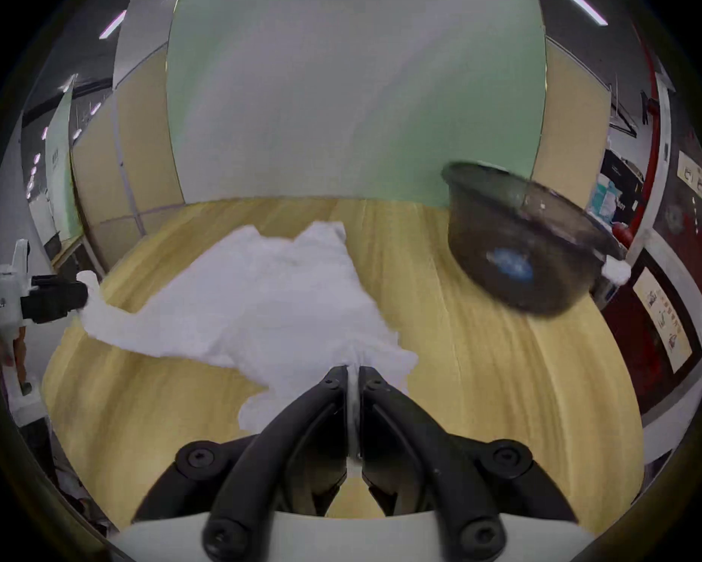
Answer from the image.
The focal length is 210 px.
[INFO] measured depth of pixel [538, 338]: 24.5 centimeters.
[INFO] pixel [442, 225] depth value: 47.8 centimeters.
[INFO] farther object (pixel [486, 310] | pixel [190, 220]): Pixel [190, 220].
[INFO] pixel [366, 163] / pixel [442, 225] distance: 23.8 centimeters.
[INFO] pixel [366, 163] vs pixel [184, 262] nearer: Pixel [184, 262].
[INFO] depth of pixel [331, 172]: 48.9 centimeters.
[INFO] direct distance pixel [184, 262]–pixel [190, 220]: 24.3 centimeters.
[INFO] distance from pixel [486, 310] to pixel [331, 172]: 45.8 centimeters.
